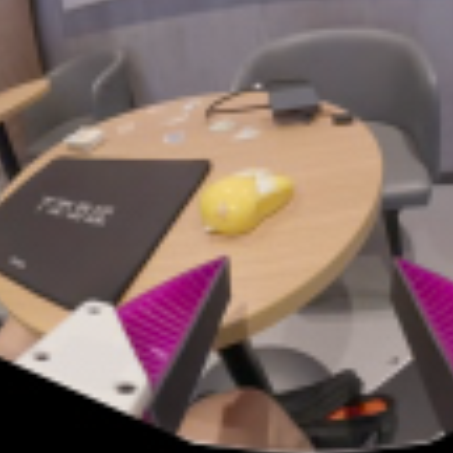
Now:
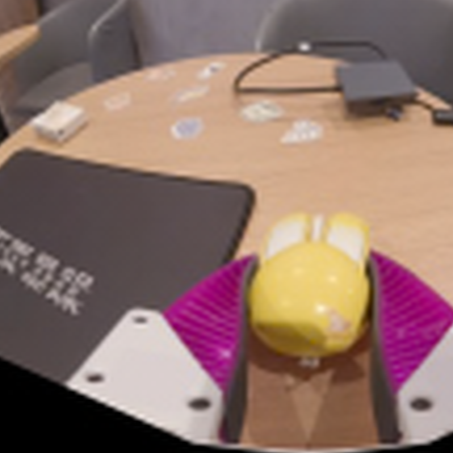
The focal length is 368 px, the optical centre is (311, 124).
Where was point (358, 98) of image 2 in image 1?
[280, 109]
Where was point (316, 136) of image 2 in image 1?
[255, 135]
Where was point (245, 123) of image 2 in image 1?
[211, 132]
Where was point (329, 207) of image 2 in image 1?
[252, 166]
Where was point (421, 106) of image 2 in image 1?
[326, 114]
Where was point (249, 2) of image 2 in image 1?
[230, 57]
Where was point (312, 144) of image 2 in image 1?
[251, 140]
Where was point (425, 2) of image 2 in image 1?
[375, 45]
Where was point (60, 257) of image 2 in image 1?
[93, 202]
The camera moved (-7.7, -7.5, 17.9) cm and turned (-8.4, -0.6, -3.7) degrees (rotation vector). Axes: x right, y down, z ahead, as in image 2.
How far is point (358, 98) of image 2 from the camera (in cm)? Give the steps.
In image 1: (280, 109)
Lens distortion: small
Without the rotation = (280, 109) rotated by (8.4, 0.6, 3.7) degrees = (286, 52)
Disparity in x = 286 − 358 = -72 px
Pixels from centre = 286 − 311 = -25 px
Depth = (focal length × move right − pixels from centre × move ahead) ÷ disparity = (368 × (-7.7) − (-25) × 17.9) ÷ (-72) = (-2833.6 − (-447.5)) ÷ (-72) = -2386.1 ÷ (-72) = 33.1 cm
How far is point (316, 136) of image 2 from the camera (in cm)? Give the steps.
In image 1: (255, 135)
Lens distortion: small
Without the rotation = (255, 135) rotated by (8.4, 0.6, 3.7) degrees = (260, 77)
Disparity in y = 77 − 136 = -59 px
Pixels from centre = 77 − 124 = -47 px
Depth = (focal length × move down − pixels from centre × move ahead) ÷ disparity = (368 × (-7.5) − (-47) × 17.9) ÷ (-59) = (-2760 − (-841.3)) ÷ (-59) = -1918.7 ÷ (-59) = 32.5 cm
